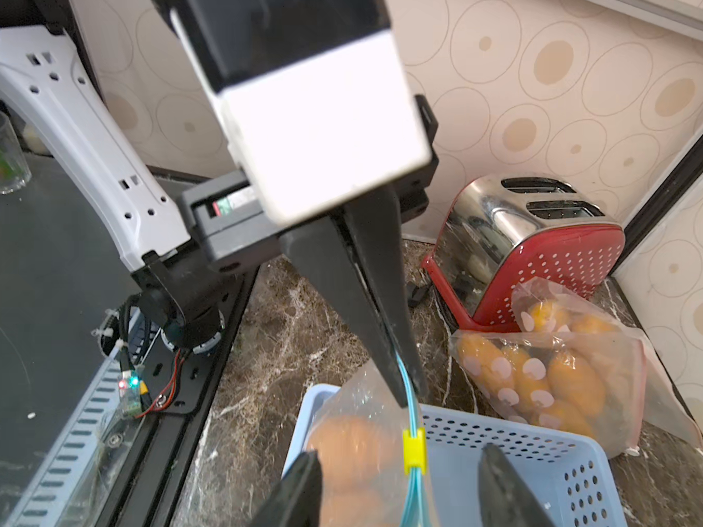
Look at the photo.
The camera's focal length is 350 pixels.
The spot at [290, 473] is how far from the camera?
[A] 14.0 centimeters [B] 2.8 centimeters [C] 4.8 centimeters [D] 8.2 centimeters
D
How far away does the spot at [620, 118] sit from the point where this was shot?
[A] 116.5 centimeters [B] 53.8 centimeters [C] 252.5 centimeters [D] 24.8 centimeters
B
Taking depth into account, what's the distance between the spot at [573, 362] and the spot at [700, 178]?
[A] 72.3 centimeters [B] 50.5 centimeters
B
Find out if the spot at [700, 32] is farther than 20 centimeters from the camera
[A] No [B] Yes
B
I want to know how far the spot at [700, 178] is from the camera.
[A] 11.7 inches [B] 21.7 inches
B
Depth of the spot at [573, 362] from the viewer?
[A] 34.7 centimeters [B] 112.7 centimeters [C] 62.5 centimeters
A
